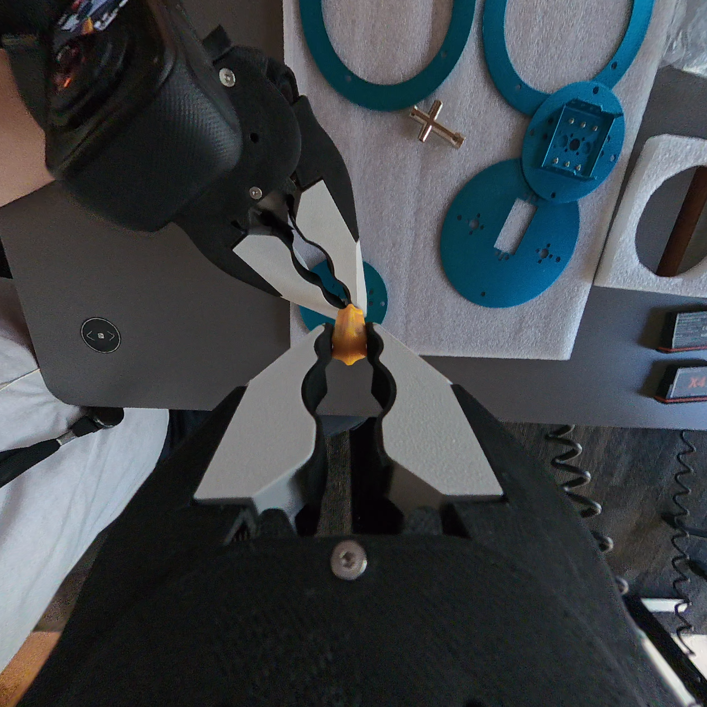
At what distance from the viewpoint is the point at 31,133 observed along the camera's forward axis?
0.194 meters

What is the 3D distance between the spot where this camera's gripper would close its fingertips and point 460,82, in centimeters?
21.7

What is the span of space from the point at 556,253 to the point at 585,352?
0.111 m

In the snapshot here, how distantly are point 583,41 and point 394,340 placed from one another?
286 mm

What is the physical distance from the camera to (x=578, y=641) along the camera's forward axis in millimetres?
42

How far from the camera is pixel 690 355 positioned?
308 mm

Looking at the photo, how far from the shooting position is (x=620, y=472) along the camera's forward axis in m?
1.238

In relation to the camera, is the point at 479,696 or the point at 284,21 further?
the point at 284,21

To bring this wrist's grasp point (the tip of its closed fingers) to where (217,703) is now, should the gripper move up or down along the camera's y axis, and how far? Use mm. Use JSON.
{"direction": "down", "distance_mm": 57}

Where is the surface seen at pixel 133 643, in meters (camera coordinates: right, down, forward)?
(-0.031, 0.041, 0.042)

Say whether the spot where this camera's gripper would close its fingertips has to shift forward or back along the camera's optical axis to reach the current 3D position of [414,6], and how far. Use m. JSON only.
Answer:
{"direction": "forward", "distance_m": 0.053}

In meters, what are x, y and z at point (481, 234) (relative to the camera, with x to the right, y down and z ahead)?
(0.111, -0.103, 0.257)

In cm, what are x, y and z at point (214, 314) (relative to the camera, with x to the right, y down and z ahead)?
(-12.9, -3.6, 27.6)

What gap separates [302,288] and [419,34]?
0.203m

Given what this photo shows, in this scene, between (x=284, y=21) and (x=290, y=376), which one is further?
(x=284, y=21)

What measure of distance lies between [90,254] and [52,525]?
239mm

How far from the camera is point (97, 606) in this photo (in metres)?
0.048

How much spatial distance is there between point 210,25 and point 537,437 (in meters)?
1.411

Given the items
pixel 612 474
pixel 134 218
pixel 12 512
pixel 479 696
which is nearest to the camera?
pixel 479 696

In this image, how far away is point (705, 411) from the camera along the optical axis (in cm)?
33.2

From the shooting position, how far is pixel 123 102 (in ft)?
0.194

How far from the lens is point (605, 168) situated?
0.788 feet

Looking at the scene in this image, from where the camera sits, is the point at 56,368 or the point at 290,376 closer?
the point at 290,376

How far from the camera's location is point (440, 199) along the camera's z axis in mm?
248

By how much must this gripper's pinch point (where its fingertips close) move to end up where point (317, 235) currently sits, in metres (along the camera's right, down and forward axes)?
(-0.019, -0.056, 0.020)

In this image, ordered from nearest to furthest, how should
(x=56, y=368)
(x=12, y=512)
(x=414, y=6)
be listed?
(x=414, y=6) → (x=12, y=512) → (x=56, y=368)

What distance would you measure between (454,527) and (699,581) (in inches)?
95.50
